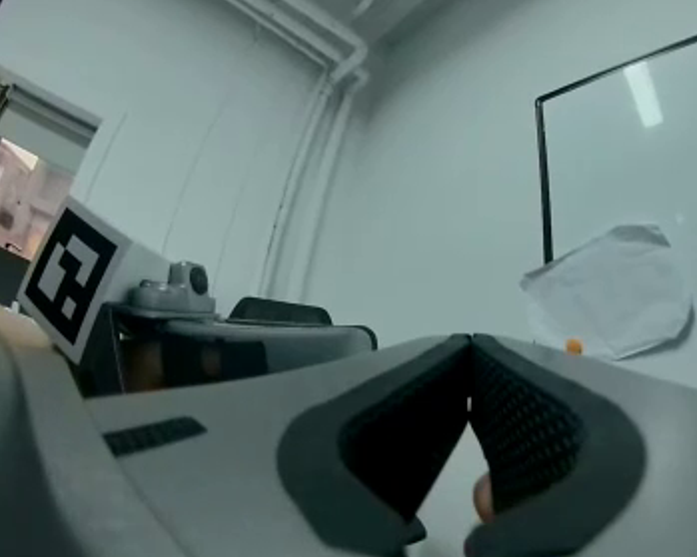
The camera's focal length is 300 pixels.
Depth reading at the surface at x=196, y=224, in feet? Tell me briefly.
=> 6 feet from the camera.
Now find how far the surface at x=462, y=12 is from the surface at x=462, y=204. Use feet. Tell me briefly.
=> Around 5 feet, point to point.
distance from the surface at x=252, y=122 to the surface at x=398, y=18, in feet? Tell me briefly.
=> Best guess: 5 feet.
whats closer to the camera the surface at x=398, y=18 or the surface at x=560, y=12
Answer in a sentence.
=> The closer one is the surface at x=560, y=12.
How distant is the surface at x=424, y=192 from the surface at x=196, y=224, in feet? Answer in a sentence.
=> That's roughly 4 feet.
